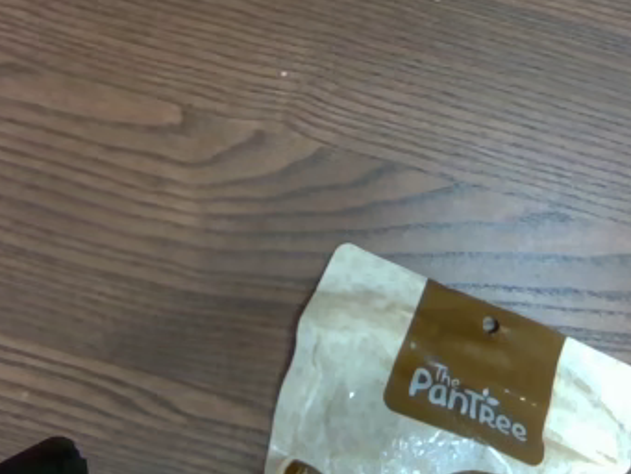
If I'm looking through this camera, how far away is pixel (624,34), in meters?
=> 0.28m.
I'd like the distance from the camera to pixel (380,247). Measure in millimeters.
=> 280mm.
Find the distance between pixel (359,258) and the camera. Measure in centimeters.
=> 28cm.
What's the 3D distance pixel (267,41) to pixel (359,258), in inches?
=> 4in.
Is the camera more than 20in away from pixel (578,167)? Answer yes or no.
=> No.
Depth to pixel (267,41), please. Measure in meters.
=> 0.30m.
